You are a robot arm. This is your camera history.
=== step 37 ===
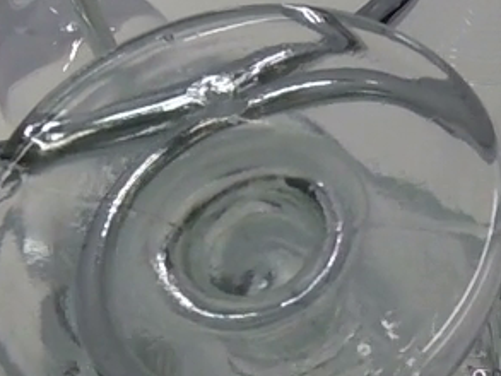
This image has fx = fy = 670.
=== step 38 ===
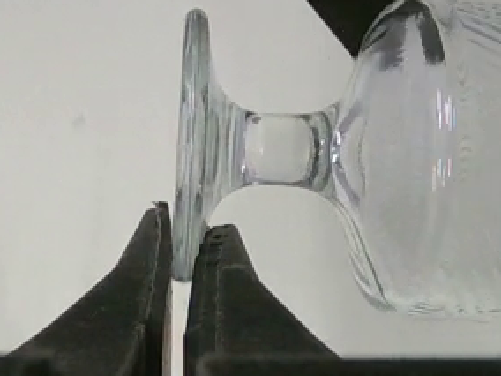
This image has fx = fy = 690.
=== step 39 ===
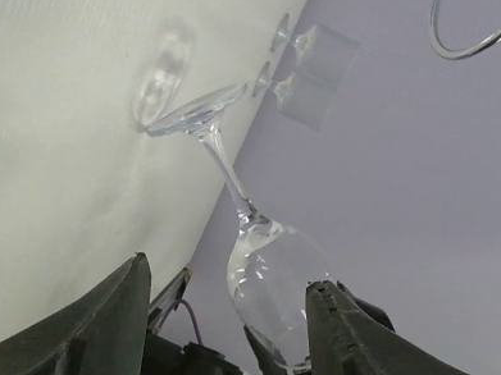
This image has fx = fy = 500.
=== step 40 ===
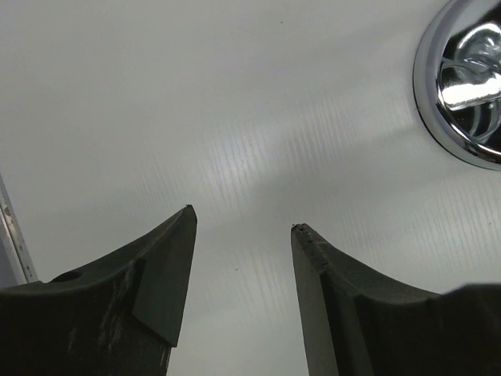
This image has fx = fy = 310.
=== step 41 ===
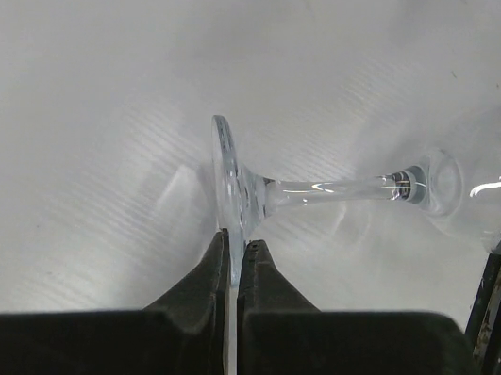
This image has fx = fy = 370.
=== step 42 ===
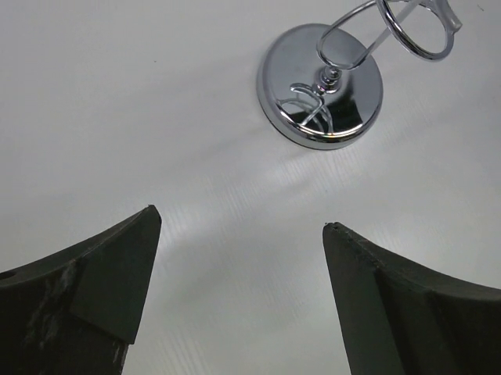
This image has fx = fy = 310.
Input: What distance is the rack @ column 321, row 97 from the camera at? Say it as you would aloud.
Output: Thirteen inches.
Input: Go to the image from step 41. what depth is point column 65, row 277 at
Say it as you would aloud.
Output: Six inches.
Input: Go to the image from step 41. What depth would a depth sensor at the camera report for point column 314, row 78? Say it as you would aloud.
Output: Nine inches.
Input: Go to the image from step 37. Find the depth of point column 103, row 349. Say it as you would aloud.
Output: Three inches.
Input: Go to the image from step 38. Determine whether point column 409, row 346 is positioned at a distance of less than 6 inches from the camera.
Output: No.
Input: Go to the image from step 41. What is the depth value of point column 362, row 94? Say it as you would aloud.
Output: Nine inches.
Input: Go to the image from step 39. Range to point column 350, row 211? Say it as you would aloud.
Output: Thirty-eight inches.
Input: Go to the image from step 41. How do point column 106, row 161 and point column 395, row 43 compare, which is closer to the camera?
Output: Point column 106, row 161.
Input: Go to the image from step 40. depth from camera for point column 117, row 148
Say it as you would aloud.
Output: Eleven inches.
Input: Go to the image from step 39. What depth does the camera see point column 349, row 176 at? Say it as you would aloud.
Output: Thirty-eight inches.
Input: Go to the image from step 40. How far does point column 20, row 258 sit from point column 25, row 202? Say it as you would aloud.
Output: Two inches.
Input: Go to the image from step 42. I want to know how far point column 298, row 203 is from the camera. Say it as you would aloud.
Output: Thirteen inches.
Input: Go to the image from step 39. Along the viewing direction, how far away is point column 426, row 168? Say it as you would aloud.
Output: Thirty-seven inches.
